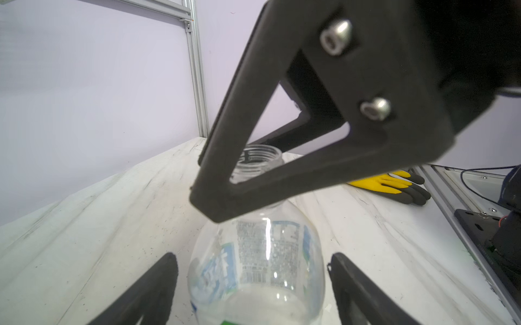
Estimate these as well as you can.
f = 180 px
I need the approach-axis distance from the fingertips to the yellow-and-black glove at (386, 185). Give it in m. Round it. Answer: Around 0.27 m forward.
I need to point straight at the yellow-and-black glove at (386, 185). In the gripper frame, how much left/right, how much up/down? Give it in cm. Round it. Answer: It's 28 cm right and 14 cm down.
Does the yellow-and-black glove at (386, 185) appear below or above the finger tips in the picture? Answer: In the picture, the yellow-and-black glove at (386, 185) is above the finger tips.
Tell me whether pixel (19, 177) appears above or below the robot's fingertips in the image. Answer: Pixel (19, 177) appears above the robot's fingertips in the image.
